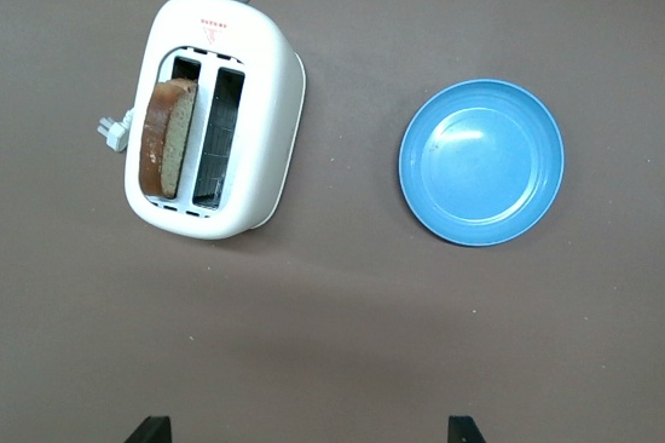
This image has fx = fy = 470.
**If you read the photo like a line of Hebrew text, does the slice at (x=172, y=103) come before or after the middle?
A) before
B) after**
B)

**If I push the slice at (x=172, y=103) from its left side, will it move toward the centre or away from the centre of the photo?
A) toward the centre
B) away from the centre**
A)

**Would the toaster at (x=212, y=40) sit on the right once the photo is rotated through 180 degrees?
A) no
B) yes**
B)

